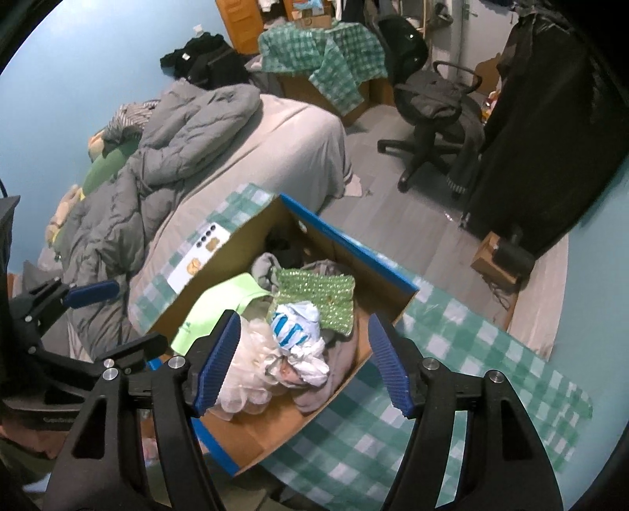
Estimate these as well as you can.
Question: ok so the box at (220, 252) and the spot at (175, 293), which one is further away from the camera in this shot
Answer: spot at (175, 293)

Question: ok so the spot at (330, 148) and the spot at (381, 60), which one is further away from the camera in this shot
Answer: spot at (381, 60)

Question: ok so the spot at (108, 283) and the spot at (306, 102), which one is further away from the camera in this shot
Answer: spot at (306, 102)

